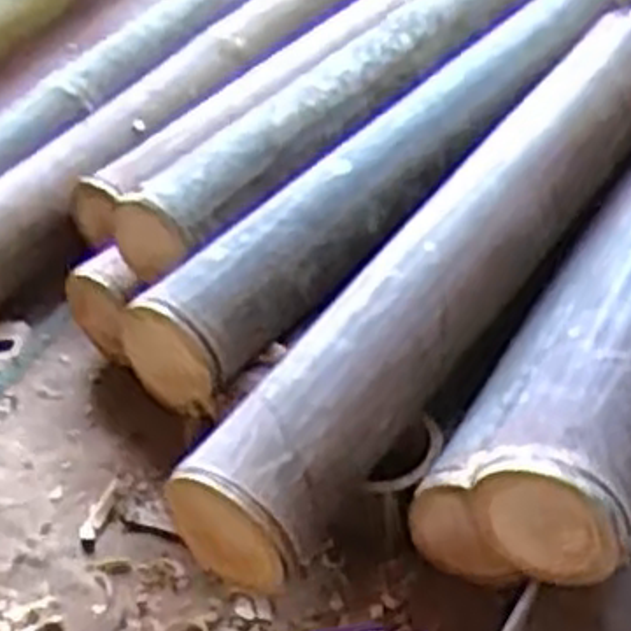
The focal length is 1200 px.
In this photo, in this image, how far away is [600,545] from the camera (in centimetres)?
57.0

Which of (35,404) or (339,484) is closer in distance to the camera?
(339,484)

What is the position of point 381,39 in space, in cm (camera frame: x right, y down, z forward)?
(4.9, -20.2, 90.4)

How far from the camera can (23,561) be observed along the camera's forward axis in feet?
2.410

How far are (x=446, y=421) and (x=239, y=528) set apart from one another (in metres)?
0.171

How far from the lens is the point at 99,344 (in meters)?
0.876

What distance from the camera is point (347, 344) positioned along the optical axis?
2.191 ft

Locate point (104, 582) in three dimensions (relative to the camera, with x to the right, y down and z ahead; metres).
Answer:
(-0.127, 0.160, 0.719)

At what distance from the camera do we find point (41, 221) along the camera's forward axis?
0.950 m

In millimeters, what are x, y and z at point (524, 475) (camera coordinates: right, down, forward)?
(100, 76, 562)

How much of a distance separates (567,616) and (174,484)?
0.210 m

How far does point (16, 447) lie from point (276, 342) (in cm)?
20.3

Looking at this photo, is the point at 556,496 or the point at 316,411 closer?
the point at 556,496

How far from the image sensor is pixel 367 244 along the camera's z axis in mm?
764

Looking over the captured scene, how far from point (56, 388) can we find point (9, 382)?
0.035 m

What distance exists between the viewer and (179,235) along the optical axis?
79.5 centimetres

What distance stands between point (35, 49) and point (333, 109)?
395mm

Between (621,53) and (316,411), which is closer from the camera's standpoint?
(316,411)

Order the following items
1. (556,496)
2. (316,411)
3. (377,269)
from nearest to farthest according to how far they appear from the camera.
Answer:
1. (556,496)
2. (316,411)
3. (377,269)

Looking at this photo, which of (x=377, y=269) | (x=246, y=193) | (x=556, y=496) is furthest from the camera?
(x=246, y=193)

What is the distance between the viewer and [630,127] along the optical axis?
0.842 m

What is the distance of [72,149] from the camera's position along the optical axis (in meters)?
0.964

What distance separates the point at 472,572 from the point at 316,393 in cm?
14.3
